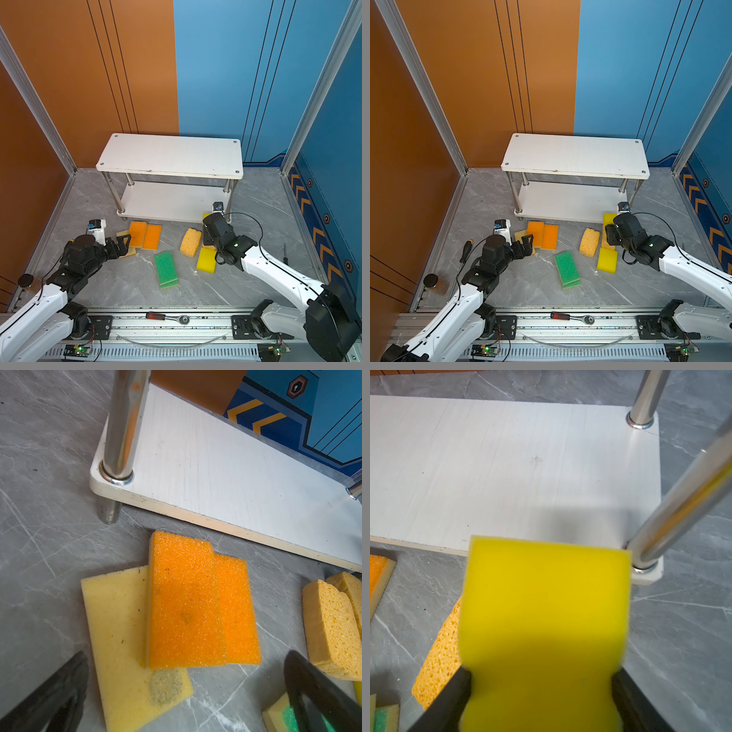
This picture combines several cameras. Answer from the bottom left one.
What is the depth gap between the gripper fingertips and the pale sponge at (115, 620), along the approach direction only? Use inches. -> The pale sponge at (115, 620) is 2.6 inches ahead.
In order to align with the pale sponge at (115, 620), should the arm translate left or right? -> From what I can see, left.
